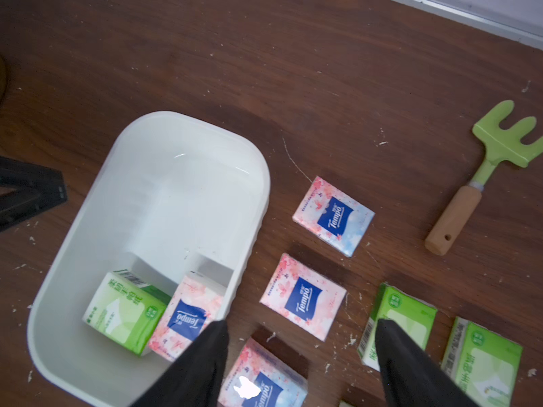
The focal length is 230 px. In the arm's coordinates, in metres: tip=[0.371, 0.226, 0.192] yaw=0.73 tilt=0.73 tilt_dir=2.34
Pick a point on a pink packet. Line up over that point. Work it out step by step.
Pink packet: at (305, 297)
Spot straight below the gripper: (297, 298)
Error right in the picture ≈ 0.008 m
Error up in the picture ≈ 0.000 m
Picture right, in the arm's axes = (cos(yaw), sin(yaw)) = (cos(0.73), sin(0.73)) = (0.745, 0.667)
Picture up, in the arm's axes = (-sin(yaw), cos(yaw)) = (-0.667, 0.745)
Move = error right × picture right + error up × picture up = 0.008 × (0.745, 0.667) + 0.000 × (-0.667, 0.745) = (0.006, 0.005) m
Target = tip + move = (0.371, 0.226) + (0.006, 0.005) = (0.377, 0.231) m
Distance to move = √(0.006² + 0.005²) = 0.008 m
Lined up to begin with (within 0.02 m)? 0.008 < 0.02, so yes
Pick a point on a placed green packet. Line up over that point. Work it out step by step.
Placed green packet: at (398, 307)
Spot straight below the gripper: (297, 298)
Error right in the picture ≈ 0.100 m
Error up in the picture ≈ -0.008 m
Picture right, in the arm's axes = (cos(yaw), sin(yaw)) = (cos(0.73), sin(0.73)) = (0.745, 0.667)
Picture up, in the arm's axes = (-sin(yaw), cos(yaw)) = (-0.667, 0.745)
Move = error right × picture right + error up × picture up = 0.100 × (0.745, 0.667) + (-0.008) × (-0.667, 0.745) = (0.080, 0.061) m
Target = tip + move = (0.371, 0.226) + (0.080, 0.061) = (0.451, 0.287) m
Distance to move = √(0.080² + 0.061²) = 0.101 m
Lined up to begin with (within 0.02 m)? 0.101 ≥ 0.02, so no
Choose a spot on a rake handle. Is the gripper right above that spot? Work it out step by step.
Rake handle: at (445, 231)
Spot straight below the gripper: (297, 298)
Error right in the picture ≈ 0.161 m
Error up in the picture ≈ 0.064 m
Picture right, in the arm's axes = (cos(yaw), sin(yaw)) = (cos(0.73), sin(0.73)) = (0.745, 0.667)
Picture up, in the arm's axes = (-sin(yaw), cos(yaw)) = (-0.667, 0.745)
Move = error right × picture right + error up × picture up = 0.161 × (0.745, 0.667) + 0.064 × (-0.667, 0.745) = (0.077, 0.155) m
Target = tip + move = (0.371, 0.226) + (0.077, 0.155) = (0.448, 0.381) m
Distance to move = √(0.077² + 0.155²) = 0.173 m
Lined up (within 0.02 m)? 0.173 ≥ 0.02, so no
